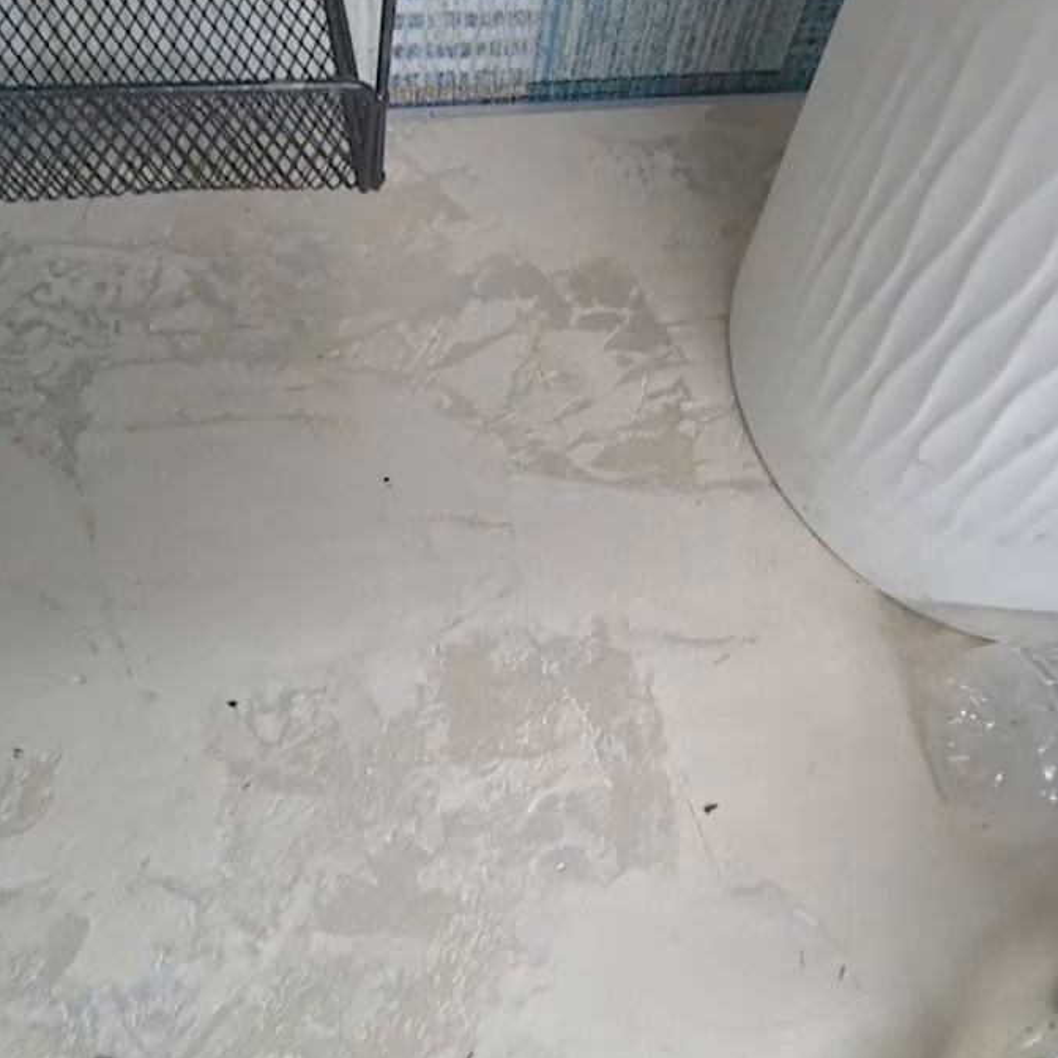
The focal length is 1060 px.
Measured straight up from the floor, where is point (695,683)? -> 0 mm
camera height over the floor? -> 336 mm
